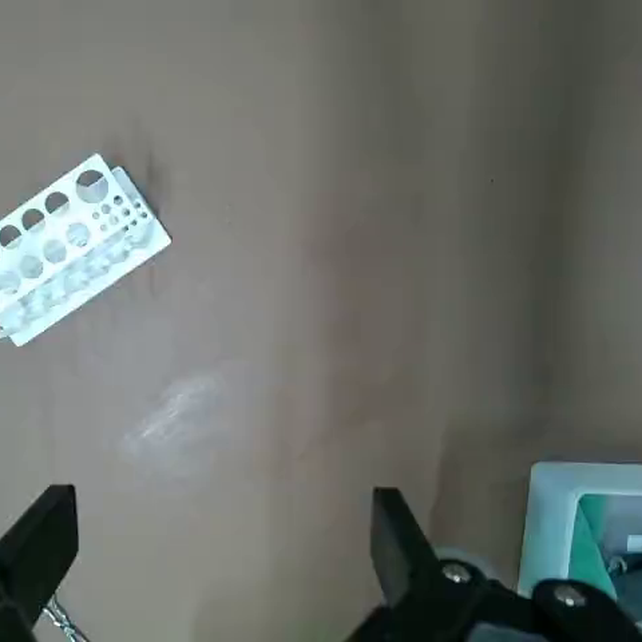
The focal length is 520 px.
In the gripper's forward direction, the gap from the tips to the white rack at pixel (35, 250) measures 0.35m.
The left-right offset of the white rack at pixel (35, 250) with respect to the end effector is 0.21m to the left.
